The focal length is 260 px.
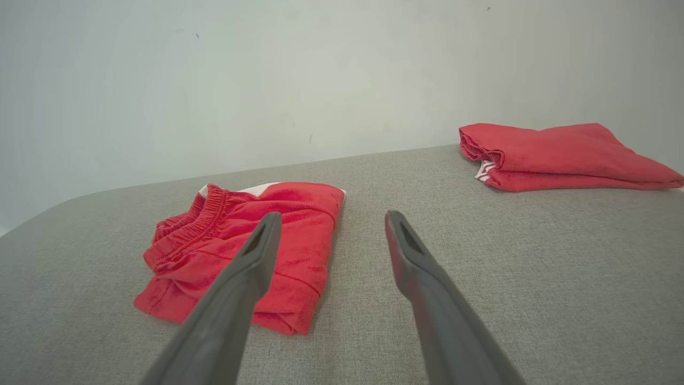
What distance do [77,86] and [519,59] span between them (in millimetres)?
1025

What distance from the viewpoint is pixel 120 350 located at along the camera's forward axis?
7.79 inches

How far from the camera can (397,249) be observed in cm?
9.3

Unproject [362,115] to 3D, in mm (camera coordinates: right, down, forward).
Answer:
(47, -230, 620)

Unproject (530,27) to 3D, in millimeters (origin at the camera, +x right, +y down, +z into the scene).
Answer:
(383, -378, 514)

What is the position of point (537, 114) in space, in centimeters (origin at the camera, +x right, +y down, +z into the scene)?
(45.6, -23.1, 60.0)

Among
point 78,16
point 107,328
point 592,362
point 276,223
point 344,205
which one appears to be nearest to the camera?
point 276,223

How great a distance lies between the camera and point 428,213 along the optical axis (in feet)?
0.928

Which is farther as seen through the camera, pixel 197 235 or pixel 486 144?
pixel 486 144

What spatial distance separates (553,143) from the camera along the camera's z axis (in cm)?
32.3

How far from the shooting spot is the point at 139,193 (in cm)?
43.8

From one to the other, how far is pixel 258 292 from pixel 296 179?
33.4 centimetres

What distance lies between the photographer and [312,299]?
0.626 ft

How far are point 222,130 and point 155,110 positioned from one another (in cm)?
16.5

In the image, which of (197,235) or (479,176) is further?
(479,176)

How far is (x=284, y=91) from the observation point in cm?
59.9

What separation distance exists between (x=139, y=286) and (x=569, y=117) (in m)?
0.864

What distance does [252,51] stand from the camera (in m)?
0.560

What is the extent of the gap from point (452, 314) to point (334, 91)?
61.3 centimetres

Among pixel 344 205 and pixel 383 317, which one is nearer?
pixel 383 317

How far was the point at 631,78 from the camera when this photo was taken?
0.544 m

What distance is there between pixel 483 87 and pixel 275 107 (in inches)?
18.79

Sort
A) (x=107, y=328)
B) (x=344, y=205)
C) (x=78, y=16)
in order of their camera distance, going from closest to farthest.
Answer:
(x=107, y=328) → (x=344, y=205) → (x=78, y=16)
